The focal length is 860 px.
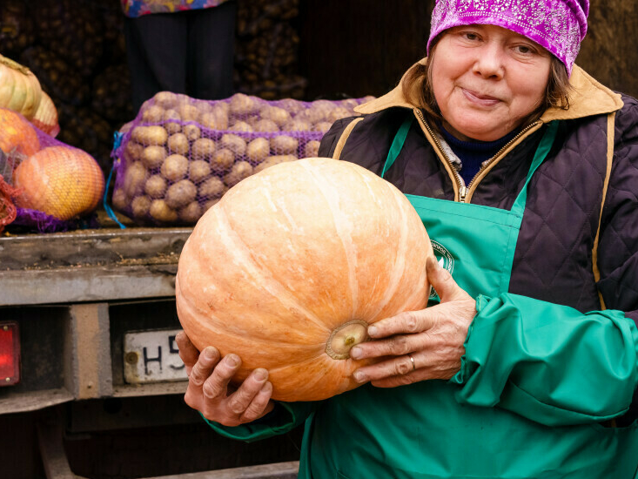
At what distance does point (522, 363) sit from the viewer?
1.40 meters

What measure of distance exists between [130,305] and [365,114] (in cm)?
101

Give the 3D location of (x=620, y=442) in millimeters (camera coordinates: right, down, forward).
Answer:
(562, 379, 1629)

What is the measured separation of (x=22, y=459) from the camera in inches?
115

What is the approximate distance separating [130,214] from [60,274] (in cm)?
97

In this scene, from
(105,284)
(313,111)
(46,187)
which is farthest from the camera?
(313,111)

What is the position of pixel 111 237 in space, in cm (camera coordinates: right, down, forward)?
(-61, -1, 255)

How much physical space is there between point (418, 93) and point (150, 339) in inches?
46.5

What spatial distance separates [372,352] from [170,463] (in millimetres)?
1894

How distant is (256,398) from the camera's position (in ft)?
4.97

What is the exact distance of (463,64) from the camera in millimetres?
1640

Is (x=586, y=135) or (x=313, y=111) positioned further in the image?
(x=313, y=111)

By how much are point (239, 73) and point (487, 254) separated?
514cm

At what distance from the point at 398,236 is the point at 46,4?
565 cm

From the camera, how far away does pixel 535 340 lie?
1.40 metres

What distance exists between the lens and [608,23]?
3.53 m

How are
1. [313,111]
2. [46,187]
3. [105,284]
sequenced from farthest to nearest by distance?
1. [313,111]
2. [46,187]
3. [105,284]

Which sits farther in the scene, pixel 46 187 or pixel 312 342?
pixel 46 187

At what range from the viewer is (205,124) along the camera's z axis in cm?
333

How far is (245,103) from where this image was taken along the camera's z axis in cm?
353

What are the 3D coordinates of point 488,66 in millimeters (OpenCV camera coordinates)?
(315, -320, 1598)

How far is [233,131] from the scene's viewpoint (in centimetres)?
333

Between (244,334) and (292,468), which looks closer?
(244,334)
